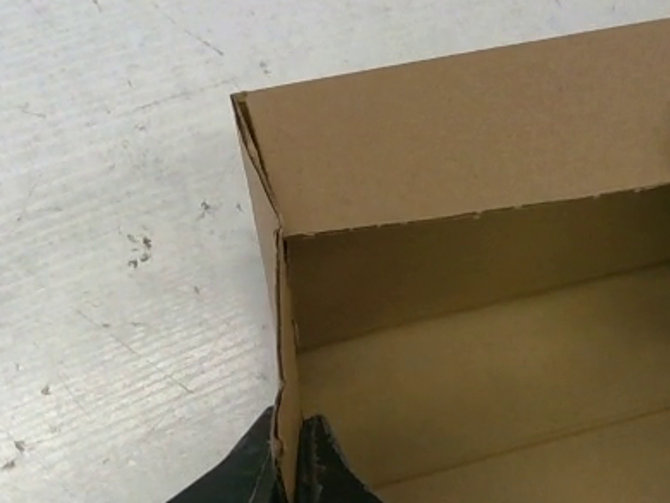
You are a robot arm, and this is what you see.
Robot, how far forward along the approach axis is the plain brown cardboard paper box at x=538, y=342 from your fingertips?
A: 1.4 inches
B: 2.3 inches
B
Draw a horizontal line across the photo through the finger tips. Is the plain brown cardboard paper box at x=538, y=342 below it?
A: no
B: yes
A
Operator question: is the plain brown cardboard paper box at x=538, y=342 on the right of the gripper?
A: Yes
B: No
A
